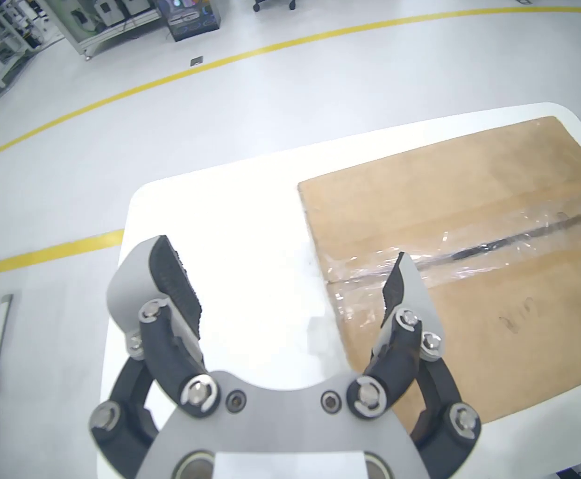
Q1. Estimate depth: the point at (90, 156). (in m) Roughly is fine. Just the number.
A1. 1.5

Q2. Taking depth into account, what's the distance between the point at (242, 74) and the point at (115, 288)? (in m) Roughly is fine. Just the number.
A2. 2.1

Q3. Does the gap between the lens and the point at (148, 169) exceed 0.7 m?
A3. yes

